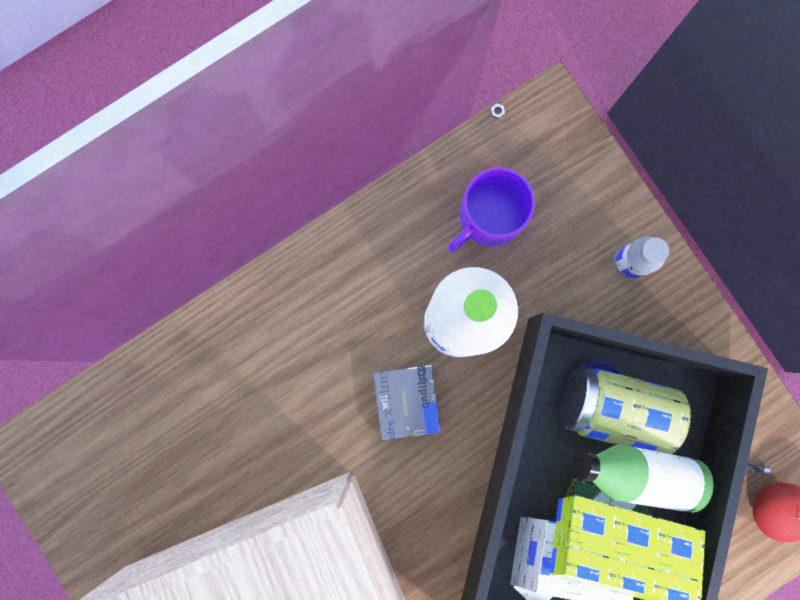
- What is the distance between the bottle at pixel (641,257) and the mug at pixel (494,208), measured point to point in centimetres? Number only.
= 20.1
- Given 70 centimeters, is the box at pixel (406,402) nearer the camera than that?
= no
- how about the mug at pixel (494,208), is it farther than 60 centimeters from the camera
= yes
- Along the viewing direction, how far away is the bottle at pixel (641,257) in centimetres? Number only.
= 103.6
